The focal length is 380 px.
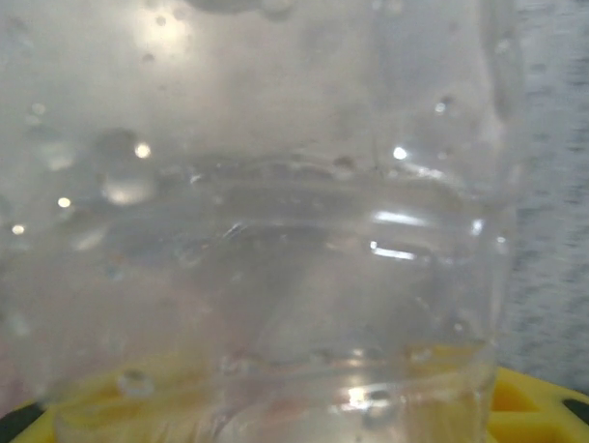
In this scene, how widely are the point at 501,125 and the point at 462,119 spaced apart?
0.187 feet

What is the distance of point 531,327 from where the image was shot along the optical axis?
0.676 m

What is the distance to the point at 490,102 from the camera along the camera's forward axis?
411 mm

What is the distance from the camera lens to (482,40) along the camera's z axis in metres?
0.378

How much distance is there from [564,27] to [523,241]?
28.8 centimetres

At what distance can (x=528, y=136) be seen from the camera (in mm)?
440

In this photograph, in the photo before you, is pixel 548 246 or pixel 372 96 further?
pixel 548 246

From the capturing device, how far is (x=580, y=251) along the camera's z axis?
0.566 metres

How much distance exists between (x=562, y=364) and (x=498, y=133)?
0.603 meters

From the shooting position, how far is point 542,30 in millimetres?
370

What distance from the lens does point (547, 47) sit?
1.248 feet

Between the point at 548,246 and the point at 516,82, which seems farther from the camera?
the point at 548,246

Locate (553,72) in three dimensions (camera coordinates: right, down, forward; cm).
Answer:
(27.6, -15.9, 39.5)

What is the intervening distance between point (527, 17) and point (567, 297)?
19.06 inches

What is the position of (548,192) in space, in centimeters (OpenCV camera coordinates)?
(33.7, -3.8, 49.3)

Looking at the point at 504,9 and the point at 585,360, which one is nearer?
the point at 504,9

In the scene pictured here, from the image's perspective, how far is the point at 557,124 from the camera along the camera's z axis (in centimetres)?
43.3
